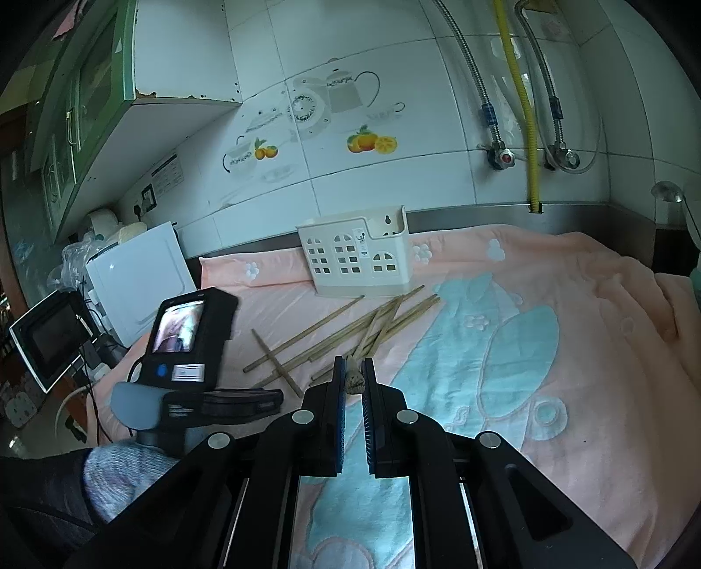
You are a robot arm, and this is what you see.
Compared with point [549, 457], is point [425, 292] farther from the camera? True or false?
True.

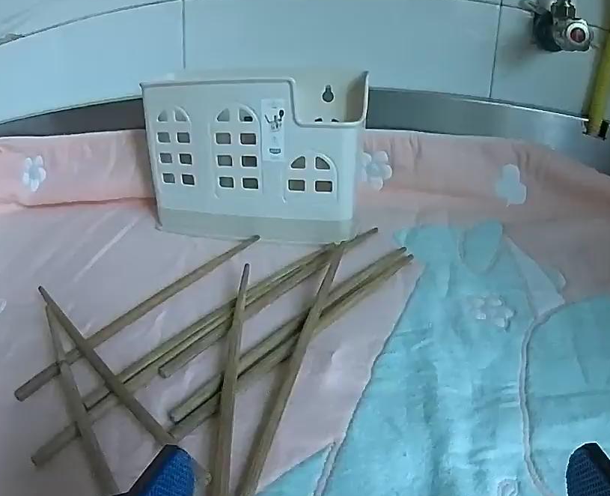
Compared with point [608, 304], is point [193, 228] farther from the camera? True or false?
True.

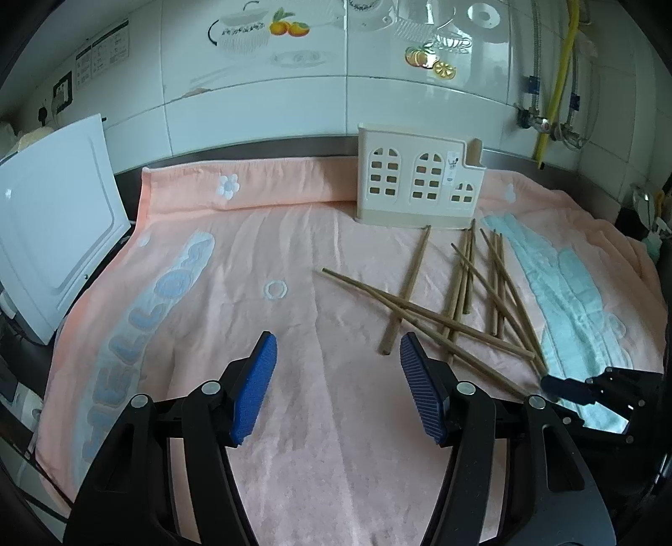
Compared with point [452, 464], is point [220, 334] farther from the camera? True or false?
True.

